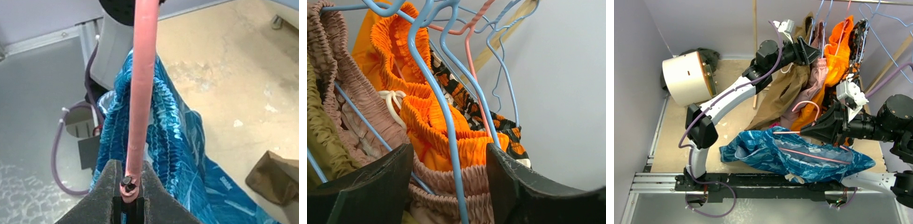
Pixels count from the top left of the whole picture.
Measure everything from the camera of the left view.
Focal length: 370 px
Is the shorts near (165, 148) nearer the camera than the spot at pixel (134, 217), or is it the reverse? the spot at pixel (134, 217)
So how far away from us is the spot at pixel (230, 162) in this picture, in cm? around 65.6 cm
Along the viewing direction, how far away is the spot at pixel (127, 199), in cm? around 9.9 cm
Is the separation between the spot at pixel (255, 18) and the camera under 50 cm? no
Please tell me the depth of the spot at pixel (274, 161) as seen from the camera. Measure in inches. around 23.0 in
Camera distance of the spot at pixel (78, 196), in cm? around 65.1 cm
